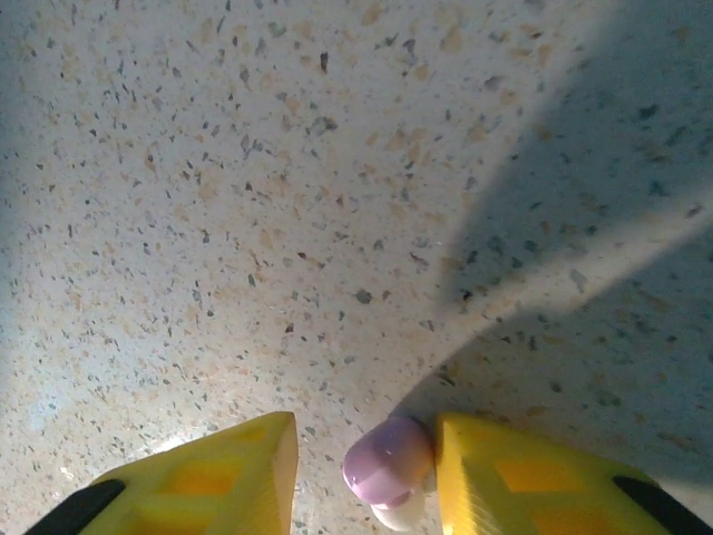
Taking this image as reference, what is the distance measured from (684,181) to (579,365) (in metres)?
0.034

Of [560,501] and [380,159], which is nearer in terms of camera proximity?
[560,501]

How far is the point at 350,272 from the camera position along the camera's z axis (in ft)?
0.311

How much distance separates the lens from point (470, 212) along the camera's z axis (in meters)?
0.080

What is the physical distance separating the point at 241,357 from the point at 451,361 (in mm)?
58

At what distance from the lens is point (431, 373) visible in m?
0.092

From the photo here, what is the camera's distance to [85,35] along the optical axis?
0.372ft

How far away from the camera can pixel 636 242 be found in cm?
6.9

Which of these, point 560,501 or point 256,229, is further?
point 256,229

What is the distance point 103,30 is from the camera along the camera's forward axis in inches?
4.33

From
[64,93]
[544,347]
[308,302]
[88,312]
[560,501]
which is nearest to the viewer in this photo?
[560,501]

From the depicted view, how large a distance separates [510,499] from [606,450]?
0.033 m

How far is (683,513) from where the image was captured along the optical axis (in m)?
0.055

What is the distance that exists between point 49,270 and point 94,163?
0.050m

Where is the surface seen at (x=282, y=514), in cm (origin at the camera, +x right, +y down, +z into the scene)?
(-1.3, 4.3, 7.7)

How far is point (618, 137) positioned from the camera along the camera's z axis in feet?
0.220

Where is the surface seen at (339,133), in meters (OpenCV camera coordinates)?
(-0.004, -0.028, 0.088)

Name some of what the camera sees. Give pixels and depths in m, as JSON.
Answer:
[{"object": "purple earbud", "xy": [387, 463], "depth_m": 0.087}]
